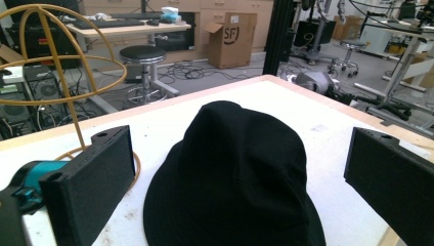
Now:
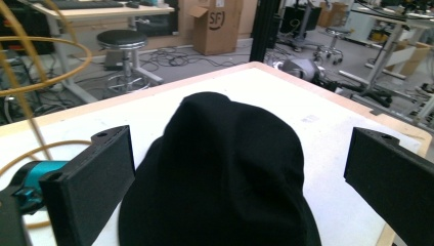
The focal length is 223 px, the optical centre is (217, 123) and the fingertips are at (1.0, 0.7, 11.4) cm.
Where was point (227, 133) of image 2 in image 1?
[239, 134]
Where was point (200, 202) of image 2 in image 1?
[215, 193]
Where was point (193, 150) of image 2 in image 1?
[210, 150]
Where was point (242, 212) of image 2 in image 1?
[250, 200]
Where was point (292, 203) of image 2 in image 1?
[293, 194]
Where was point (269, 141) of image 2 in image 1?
[275, 143]
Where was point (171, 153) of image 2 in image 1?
[190, 152]
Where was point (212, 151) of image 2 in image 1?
[226, 150]
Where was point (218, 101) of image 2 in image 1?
[231, 108]
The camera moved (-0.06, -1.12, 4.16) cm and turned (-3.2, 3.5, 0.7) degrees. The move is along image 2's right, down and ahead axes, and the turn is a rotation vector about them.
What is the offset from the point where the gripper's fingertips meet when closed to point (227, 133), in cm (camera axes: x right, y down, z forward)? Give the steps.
Same point in image 1: (239, 134)
Lens distortion: small, but the parallax is too slight for a reliable depth
Depth by eye: about 20.5 cm
Right of the camera = (x - centre x) * depth / focal length = (227 - 217) * 20.5 / 223 = 0.9 cm
Down from the camera = (y - centre y) * depth / focal length = (133 - 123) * 20.5 / 223 = 0.9 cm
Offset = (right, down, depth) - fingertips = (0.9, 0.9, 20.5) - (1.0, 0.7, 11.4) = (-0.1, 0.2, 9.1) cm
Between the fingers? no
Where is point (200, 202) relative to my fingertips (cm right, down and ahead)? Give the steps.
Same point in image 1: (215, 193)
Lens distortion: small
Corrected for the turn = (215, 193) rotated by (3.2, -3.5, -0.7) degrees = (202, 180)
Disparity in y = 180 - 202 = -22 px
Pixels from centre = 180 - 123 = 57 px
Depth = (focal length * move down - pixels from centre * move ahead) / disparity = (223 * (-1.12) - 57 * 4.16) / (-22) = (-249.76 - 237.12) / (-22) = -486.88 / (-22) = 22.1 cm
Right of the camera = (x - centre x) * depth / focal length = (200 - 217) * 22.1 / 223 = -1.7 cm
Down from the camera = (y - centre y) * depth / focal length = (202 - 123) * 22.1 / 223 = 7.8 cm
Offset = (right, down, depth) - fingertips = (-1.7, 7.8, 22.1) - (1.0, 0.7, 11.4) = (-2.7, 7.1, 10.7) cm
Between the fingers? no
